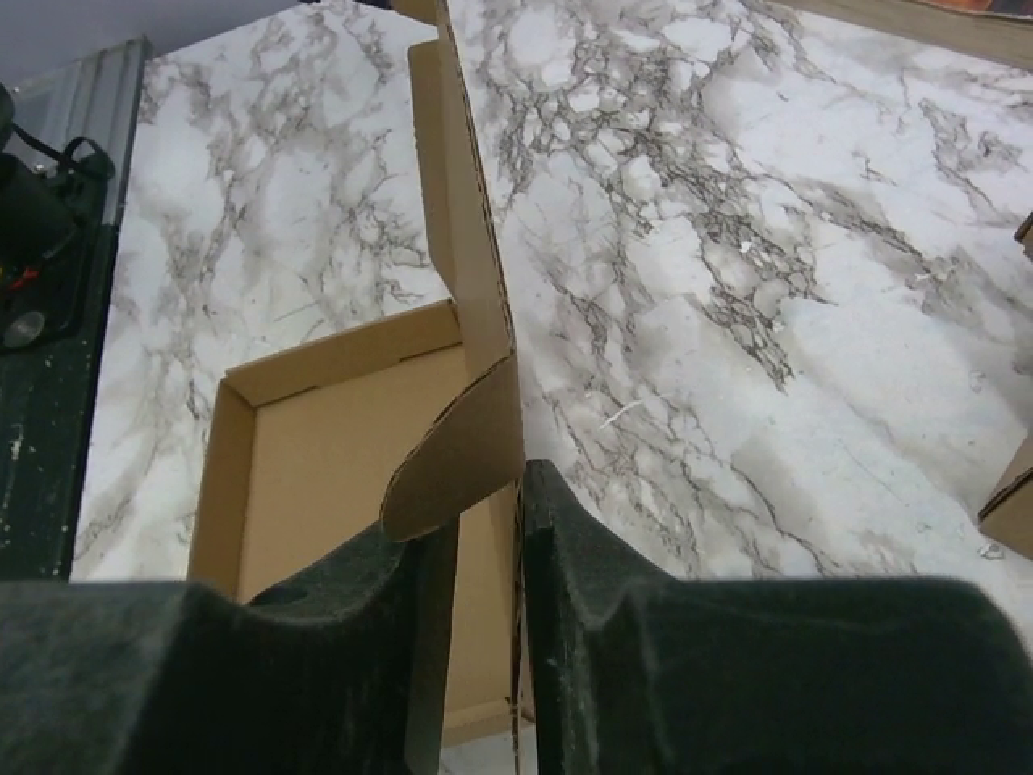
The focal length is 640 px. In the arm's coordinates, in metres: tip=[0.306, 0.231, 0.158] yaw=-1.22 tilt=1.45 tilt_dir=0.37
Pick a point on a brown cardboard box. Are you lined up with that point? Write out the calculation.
Brown cardboard box: pixel (1006, 517)
Spot straight below the gripper: (565, 613)
Error right in the image: about 0.171 m
Error up in the image: about 0.018 m
Image right, in the arm's axes = (cos(yaw), sin(yaw)) = (cos(-1.22), sin(-1.22)) = (0.344, -0.939)
Image up, in the arm's axes = (-sin(yaw), cos(yaw)) = (0.939, 0.344)
Move = error right * image right + error up * image up = 0.171 * (0.344, -0.939) + 0.018 * (0.939, 0.344) = (0.076, -0.154) m
Target = tip + move = (0.306, 0.231) + (0.076, -0.154) = (0.382, 0.077) m
Distance to move = sqrt(0.076^2 + (-0.154)^2) = 0.172 m
Lined up (within 0.02 m)? 0.172 >= 0.02, so no
